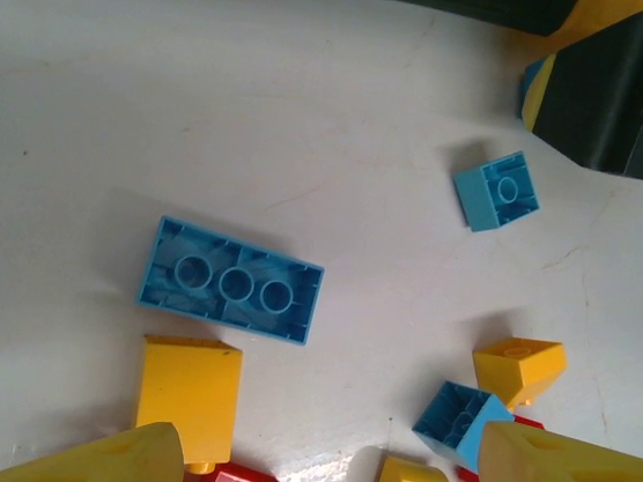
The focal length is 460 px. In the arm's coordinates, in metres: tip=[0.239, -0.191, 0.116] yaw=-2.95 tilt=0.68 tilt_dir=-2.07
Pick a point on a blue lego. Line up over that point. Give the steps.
Blue lego: at (204, 274)
Spot straight below the gripper: (237, 390)
Error right in the picture ≈ -0.009 m
Error up in the picture ≈ 0.041 m
Picture right, in the arm's axes = (cos(yaw), sin(yaw)) = (cos(-2.95), sin(-2.95)) = (-0.982, -0.190)
Picture up, in the arm's axes = (-sin(yaw), cos(yaw)) = (0.190, -0.982)
Move = error right × picture right + error up × picture up = -0.009 × (-0.982, -0.190) + 0.041 × (0.190, -0.982) = (0.017, -0.039) m
Target = tip + move = (0.239, -0.191) + (0.017, -0.039) = (0.256, -0.230) m
Length of the move = √(0.017² + (-0.039)²) = 0.043 m
Already lined up (within 0.02 m)? 0.043 ≥ 0.02, so no
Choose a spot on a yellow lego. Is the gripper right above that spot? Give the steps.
Yellow lego: at (191, 375)
Spot straight below the gripper: (237, 390)
Error right in the picture ≈ -0.015 m
Error up in the picture ≈ 0.006 m
Picture right, in the arm's axes = (cos(yaw), sin(yaw)) = (cos(-2.95), sin(-2.95)) = (-0.982, -0.190)
Picture up, in the arm's axes = (-sin(yaw), cos(yaw)) = (0.190, -0.982)
Move = error right × picture right + error up × picture up = -0.015 × (-0.982, -0.190) + 0.006 × (0.190, -0.982) = (0.016, -0.003) m
Target = tip + move = (0.239, -0.191) + (0.016, -0.003) = (0.255, -0.194) m
Length of the move = √(0.016² + (-0.003)²) = 0.016 m
Lined up (within 0.02 m)? 0.016 < 0.02, so yes
